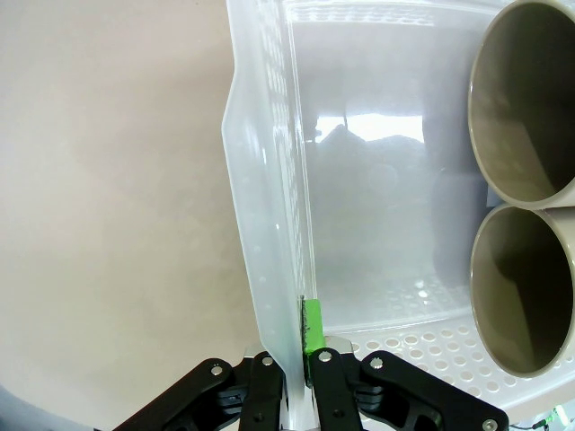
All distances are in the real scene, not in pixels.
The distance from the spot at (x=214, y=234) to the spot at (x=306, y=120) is 7.8 centimetres.
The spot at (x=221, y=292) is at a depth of 18.7 centimetres.
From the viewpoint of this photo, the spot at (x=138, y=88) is 14.8 centimetres away.
